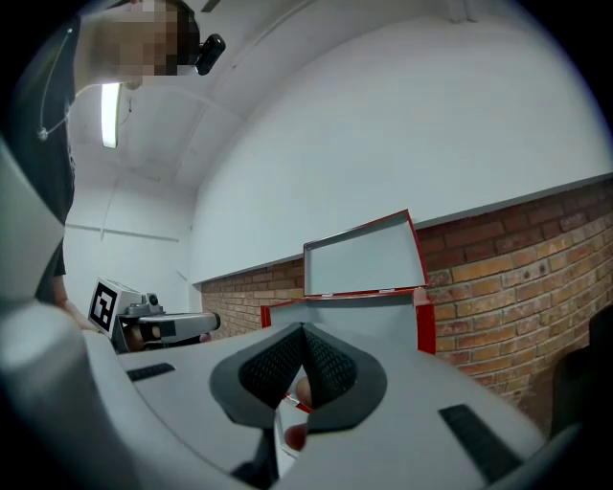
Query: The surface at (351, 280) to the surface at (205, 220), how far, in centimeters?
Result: 180.0 cm
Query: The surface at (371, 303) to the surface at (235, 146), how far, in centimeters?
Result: 181.9 cm
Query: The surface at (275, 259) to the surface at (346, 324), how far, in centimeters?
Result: 43.3 cm
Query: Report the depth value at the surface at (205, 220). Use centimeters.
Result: 152.9 cm
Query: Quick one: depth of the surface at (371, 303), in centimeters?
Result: 33.3 cm
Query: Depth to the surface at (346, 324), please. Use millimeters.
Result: 354 mm
